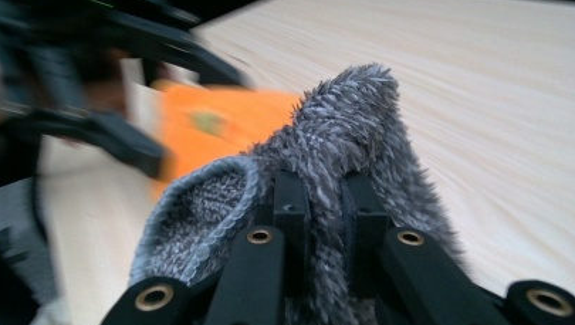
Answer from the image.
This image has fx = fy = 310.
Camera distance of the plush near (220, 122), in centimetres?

13.6

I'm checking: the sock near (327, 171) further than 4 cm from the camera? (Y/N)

Y

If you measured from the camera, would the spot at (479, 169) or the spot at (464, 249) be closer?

spot at (464, 249)

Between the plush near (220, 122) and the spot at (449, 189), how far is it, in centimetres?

16.8

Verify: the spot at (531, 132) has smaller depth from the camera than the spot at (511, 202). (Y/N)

N

